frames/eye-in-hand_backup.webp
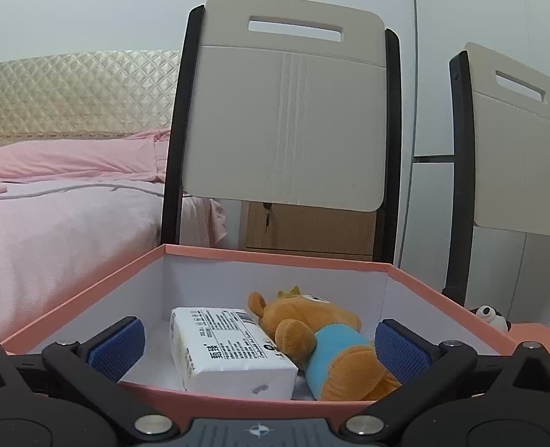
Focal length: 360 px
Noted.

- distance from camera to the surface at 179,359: 31.3cm
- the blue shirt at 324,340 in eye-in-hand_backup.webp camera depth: 32.6cm
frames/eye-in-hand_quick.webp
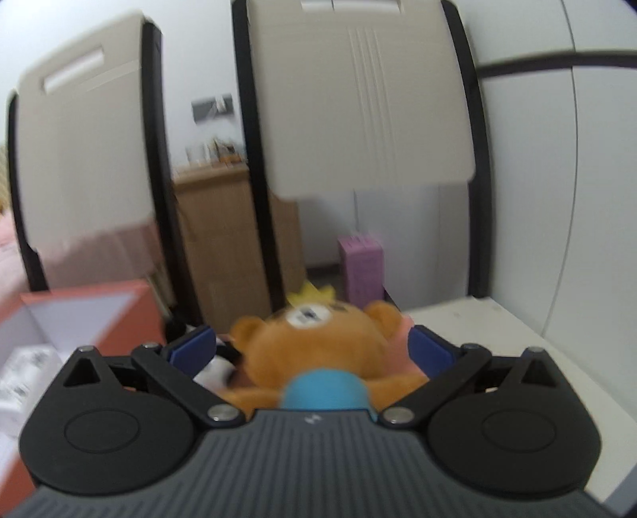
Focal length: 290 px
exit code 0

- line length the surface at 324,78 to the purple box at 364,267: 78.8cm
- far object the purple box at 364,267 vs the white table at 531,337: the purple box
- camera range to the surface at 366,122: 34.2cm
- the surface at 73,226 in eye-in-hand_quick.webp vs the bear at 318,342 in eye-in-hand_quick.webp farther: the surface at 73,226 in eye-in-hand_quick.webp
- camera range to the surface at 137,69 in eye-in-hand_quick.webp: 29.8cm
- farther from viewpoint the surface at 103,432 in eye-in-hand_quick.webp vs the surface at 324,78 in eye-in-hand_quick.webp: the surface at 324,78 in eye-in-hand_quick.webp
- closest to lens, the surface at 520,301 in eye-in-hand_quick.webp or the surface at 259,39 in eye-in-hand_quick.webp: the surface at 259,39 in eye-in-hand_quick.webp
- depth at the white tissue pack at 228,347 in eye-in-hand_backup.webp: 28.4cm
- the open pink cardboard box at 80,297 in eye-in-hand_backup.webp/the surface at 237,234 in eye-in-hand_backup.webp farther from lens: the surface at 237,234 in eye-in-hand_backup.webp
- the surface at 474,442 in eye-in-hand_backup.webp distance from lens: 4.8cm
